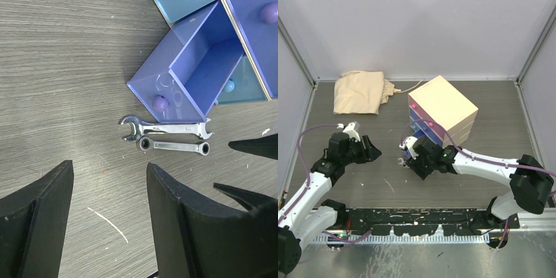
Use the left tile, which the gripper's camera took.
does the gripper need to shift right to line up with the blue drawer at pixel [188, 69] yes
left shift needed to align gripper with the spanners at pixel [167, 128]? no
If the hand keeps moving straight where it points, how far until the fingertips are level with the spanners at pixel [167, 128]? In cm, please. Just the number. 13.2
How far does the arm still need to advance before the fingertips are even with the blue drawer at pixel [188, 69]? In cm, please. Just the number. 20.8
